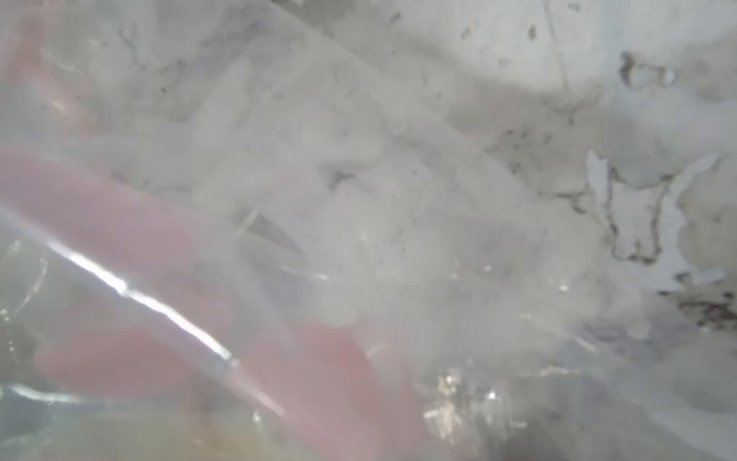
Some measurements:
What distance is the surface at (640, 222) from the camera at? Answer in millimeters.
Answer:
Depth: 77 mm.
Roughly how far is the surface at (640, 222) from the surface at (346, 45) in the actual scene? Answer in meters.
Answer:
Estimated: 0.070 m.
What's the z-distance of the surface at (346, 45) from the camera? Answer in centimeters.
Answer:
Approximately 11.0 cm.
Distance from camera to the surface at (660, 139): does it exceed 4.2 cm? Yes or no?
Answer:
yes
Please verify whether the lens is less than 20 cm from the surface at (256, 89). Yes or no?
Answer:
yes
